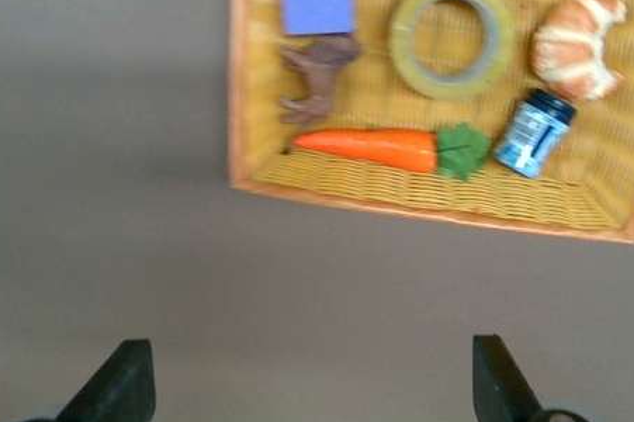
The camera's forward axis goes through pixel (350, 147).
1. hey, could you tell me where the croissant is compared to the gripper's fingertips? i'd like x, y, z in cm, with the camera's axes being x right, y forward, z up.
20.6, 32.5, 14.7
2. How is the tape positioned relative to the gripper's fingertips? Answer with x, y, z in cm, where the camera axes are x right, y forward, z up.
11.6, 33.7, 11.7
